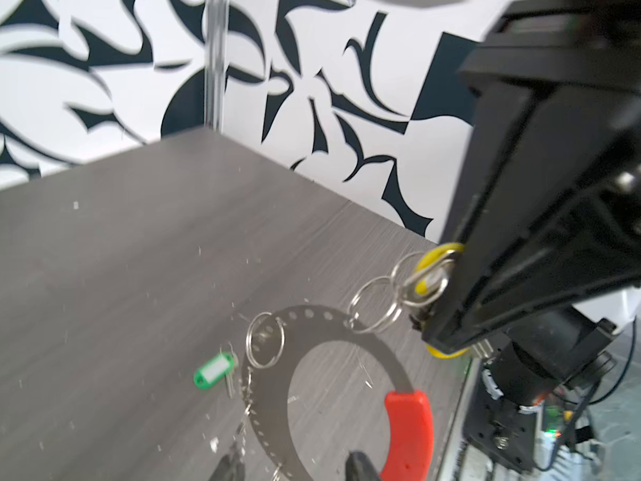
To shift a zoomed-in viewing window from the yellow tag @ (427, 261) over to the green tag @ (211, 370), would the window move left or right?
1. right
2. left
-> 2. left
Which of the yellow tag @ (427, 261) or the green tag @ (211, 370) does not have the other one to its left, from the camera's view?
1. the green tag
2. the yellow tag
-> 1. the green tag
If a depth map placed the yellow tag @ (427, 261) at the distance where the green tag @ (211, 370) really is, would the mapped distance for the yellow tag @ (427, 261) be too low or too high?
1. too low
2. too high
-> 2. too high
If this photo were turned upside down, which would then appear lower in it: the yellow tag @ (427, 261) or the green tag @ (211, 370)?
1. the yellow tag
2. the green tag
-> 1. the yellow tag
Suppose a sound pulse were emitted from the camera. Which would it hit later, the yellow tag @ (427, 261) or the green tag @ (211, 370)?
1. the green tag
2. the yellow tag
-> 1. the green tag
